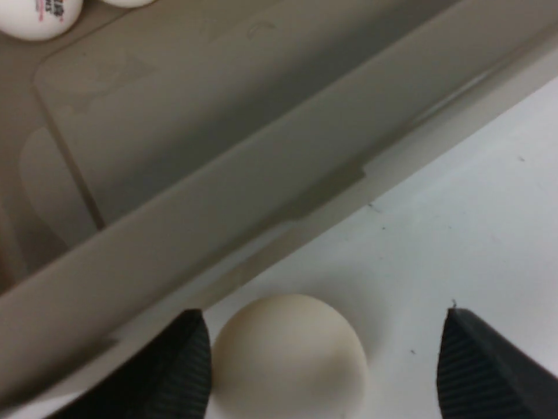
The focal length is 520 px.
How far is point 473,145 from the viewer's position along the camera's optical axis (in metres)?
0.174

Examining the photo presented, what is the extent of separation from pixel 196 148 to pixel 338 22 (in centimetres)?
7.7

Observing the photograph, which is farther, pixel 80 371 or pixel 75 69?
pixel 75 69

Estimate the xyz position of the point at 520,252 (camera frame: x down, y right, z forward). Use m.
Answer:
(0.013, 0.073, 0.155)

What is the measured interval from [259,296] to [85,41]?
14.0cm

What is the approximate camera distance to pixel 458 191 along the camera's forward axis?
0.553 ft

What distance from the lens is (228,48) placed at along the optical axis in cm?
21.4

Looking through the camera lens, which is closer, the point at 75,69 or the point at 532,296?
the point at 532,296

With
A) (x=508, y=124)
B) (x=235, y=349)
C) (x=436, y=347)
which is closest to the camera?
(x=235, y=349)

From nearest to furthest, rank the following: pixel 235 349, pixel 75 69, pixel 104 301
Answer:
pixel 104 301
pixel 235 349
pixel 75 69

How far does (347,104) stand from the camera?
0.079m

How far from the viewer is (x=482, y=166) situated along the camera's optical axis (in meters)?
0.171

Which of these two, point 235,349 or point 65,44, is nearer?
point 235,349

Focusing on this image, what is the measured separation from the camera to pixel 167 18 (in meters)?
0.228

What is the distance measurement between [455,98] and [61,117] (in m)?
0.175

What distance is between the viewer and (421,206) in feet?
0.552

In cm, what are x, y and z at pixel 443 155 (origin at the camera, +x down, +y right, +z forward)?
(-1.8, 5.5, 17.3)

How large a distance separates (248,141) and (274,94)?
0.124m

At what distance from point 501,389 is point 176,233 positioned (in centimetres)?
5.7

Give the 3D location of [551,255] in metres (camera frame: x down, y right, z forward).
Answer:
(0.014, 0.082, 0.153)

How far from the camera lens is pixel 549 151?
0.169 m

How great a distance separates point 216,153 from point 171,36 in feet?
0.211

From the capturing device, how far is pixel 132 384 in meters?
0.085
